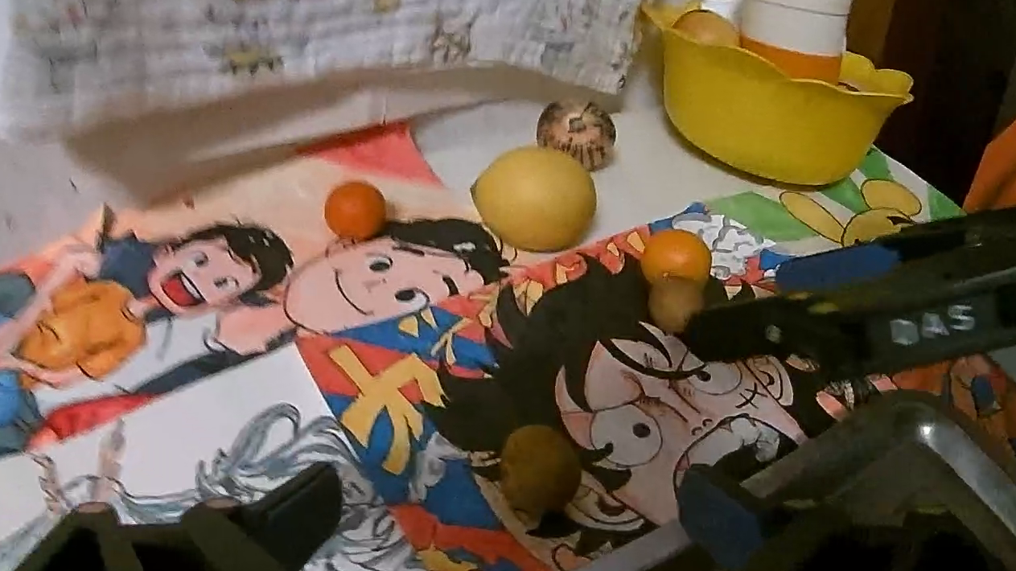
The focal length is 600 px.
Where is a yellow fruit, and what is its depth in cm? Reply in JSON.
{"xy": [536, 198], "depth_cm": 29.1}
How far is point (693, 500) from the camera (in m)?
0.126
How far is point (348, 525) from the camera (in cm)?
18.6
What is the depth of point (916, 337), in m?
0.114
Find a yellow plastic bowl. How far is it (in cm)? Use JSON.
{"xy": [769, 125], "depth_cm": 36.0}
